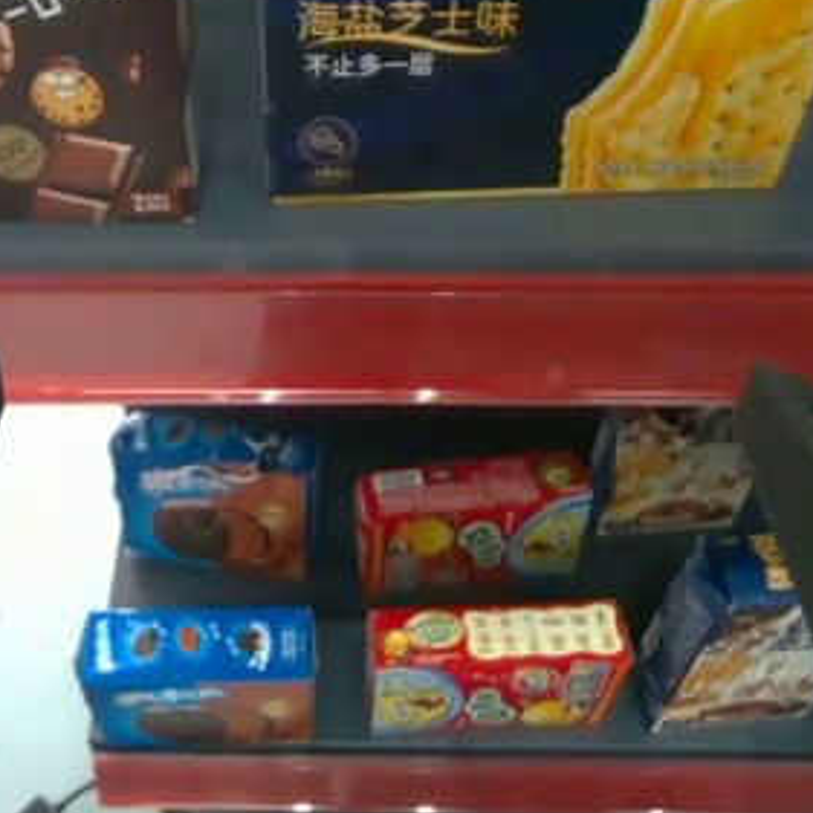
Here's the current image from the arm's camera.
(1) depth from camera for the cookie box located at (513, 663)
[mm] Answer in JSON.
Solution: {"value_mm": 531}
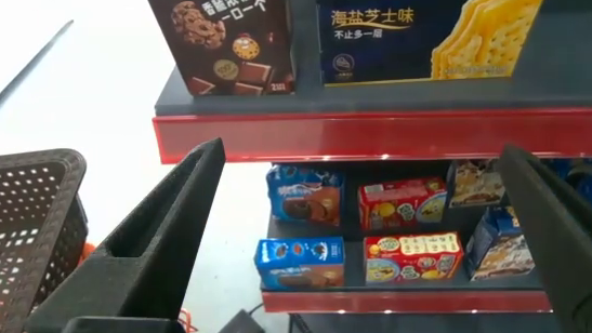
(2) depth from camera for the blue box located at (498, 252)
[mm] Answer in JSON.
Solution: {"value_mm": 517}
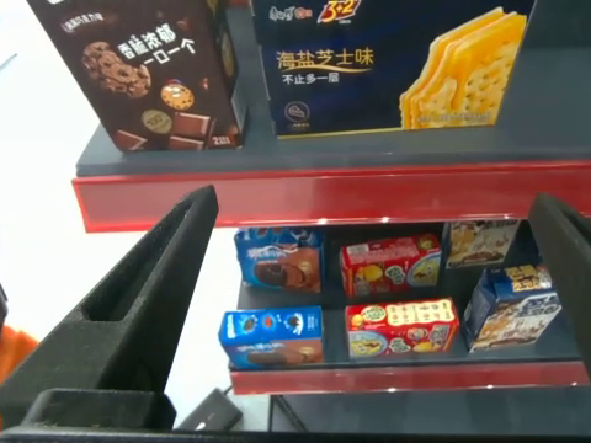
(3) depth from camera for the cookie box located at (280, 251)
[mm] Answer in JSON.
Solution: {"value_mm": 602}
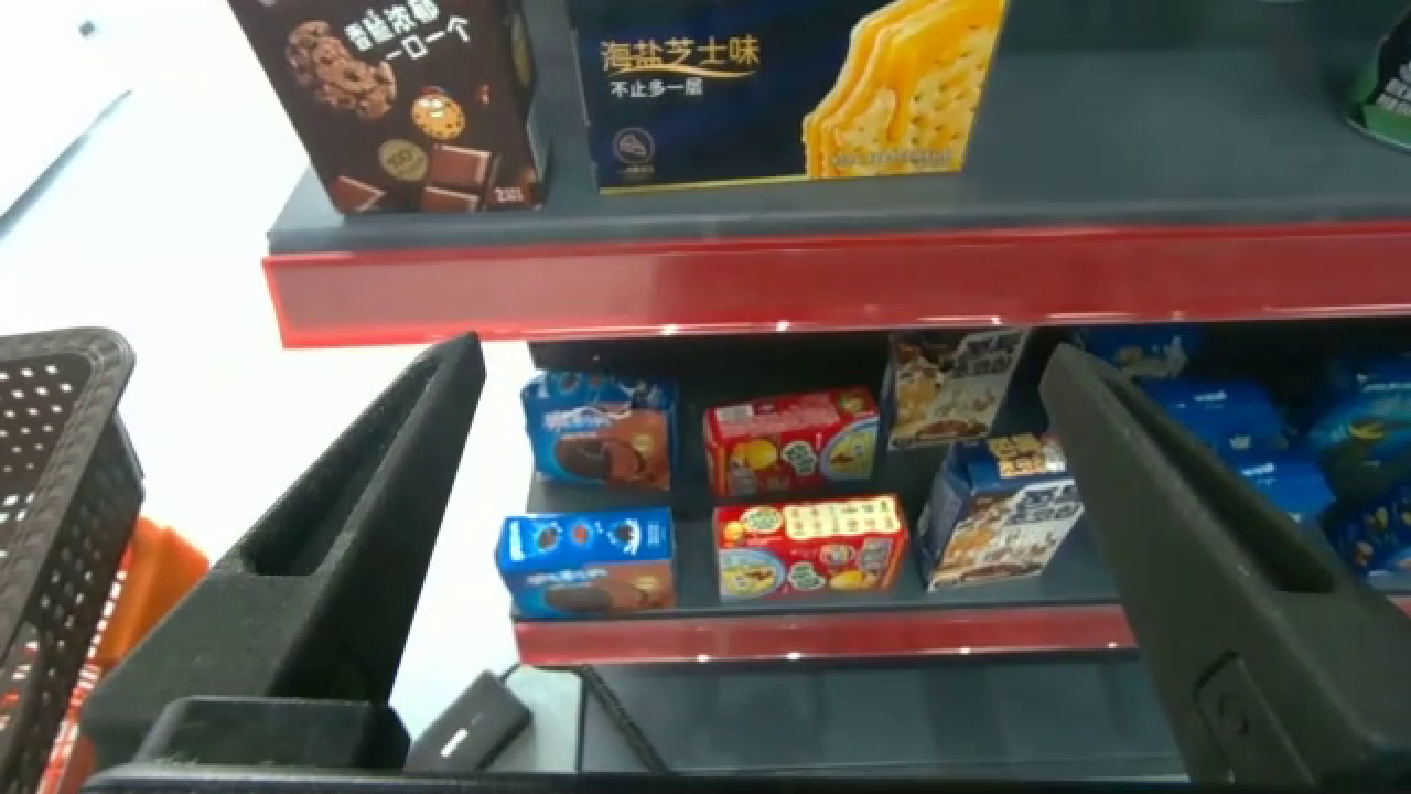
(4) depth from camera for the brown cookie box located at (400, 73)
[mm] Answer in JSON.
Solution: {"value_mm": 250}
